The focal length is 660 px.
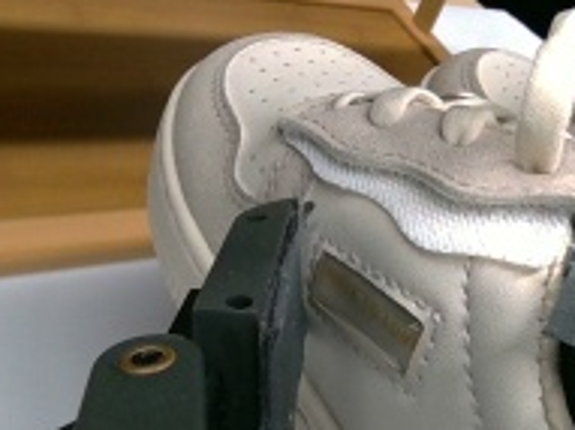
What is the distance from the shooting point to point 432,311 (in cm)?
8.6

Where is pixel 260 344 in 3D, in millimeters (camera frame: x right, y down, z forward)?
(-3, 14, 73)

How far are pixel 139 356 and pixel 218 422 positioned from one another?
12 millimetres

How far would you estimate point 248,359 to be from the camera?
7.3 cm

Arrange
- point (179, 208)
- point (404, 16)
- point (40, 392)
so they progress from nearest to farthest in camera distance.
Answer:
point (179, 208) < point (40, 392) < point (404, 16)

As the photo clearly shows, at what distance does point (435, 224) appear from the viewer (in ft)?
0.294

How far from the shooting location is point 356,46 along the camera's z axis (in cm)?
44.7

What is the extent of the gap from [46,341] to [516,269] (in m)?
0.190

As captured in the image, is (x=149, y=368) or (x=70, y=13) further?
(x=70, y=13)

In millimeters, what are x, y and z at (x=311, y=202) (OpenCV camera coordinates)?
(4, -2, 103)

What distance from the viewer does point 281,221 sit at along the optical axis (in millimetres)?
93

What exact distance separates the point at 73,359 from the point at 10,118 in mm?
122

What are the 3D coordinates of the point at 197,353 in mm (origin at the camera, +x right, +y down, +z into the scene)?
(-9, 15, 70)

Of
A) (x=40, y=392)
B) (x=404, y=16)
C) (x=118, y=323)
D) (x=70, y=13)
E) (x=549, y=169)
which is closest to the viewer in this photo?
(x=549, y=169)

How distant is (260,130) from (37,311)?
0.489 feet

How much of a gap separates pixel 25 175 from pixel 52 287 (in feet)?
0.180

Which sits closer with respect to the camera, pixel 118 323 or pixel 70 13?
pixel 118 323

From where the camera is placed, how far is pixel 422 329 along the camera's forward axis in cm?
8.7

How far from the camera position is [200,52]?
382 mm

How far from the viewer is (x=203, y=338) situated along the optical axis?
0.074 metres

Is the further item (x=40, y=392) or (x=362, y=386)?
(x=40, y=392)

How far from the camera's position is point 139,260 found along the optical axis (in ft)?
0.884

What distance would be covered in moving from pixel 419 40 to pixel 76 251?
317 millimetres
